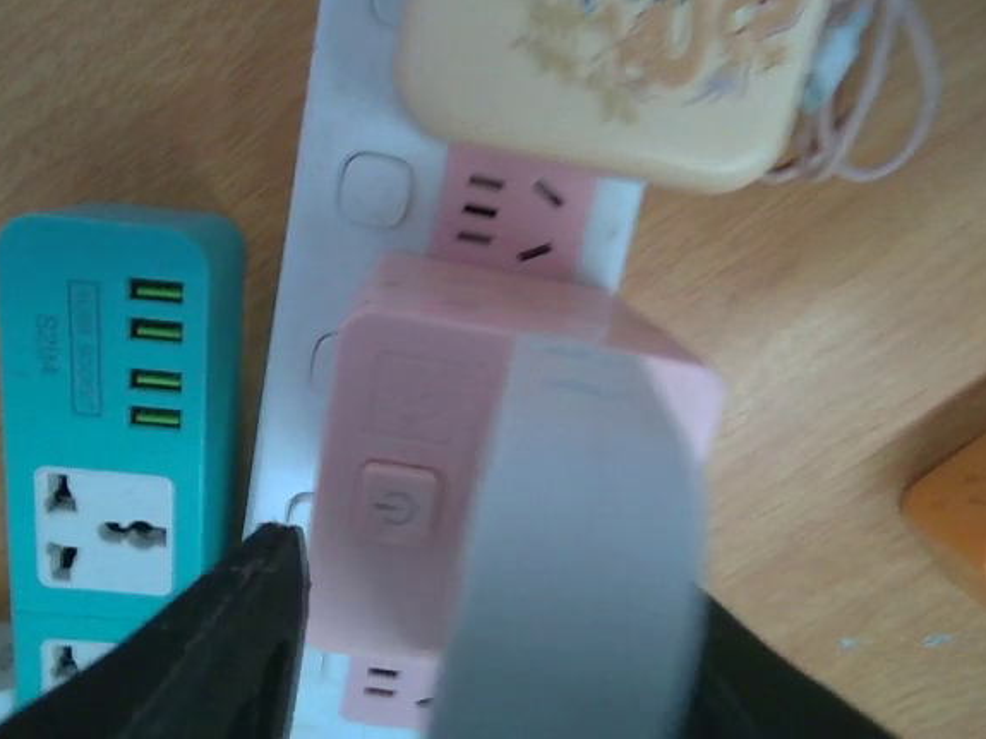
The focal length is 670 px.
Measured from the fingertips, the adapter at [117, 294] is 10 cm away.
